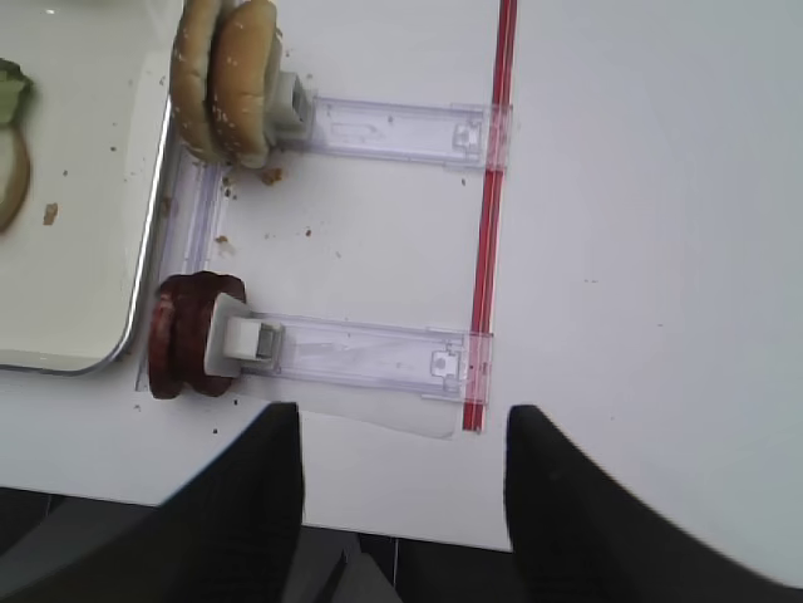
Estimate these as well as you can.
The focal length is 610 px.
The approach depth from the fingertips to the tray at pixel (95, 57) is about 30 centimetres.
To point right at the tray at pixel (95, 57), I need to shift 18 centimetres to the left and 6 centimetres up.
